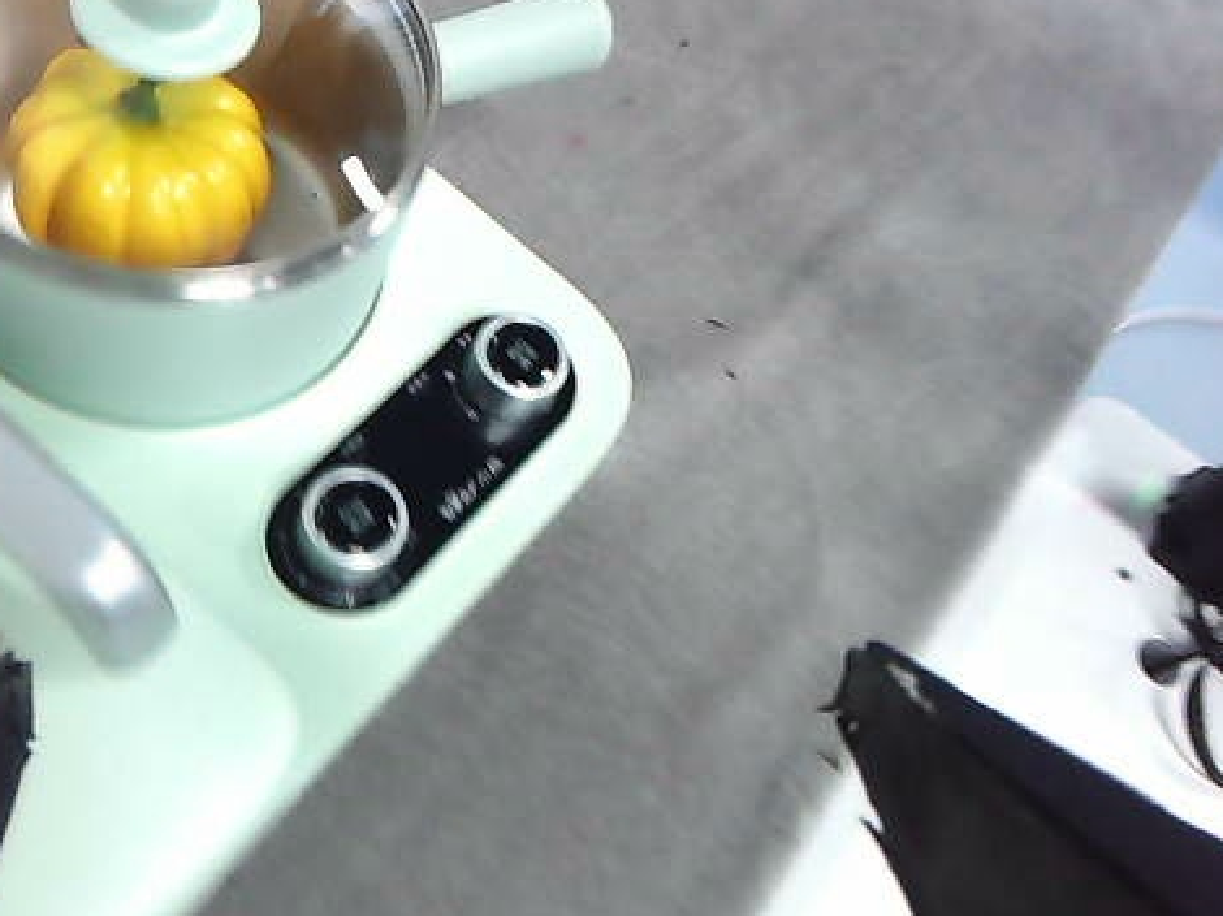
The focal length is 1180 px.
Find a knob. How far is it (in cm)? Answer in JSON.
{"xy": [355, 519], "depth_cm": 35.9}
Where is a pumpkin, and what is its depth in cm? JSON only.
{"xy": [136, 173], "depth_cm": 35.5}
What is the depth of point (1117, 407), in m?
0.542
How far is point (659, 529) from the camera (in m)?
0.465
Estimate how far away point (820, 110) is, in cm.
58.7
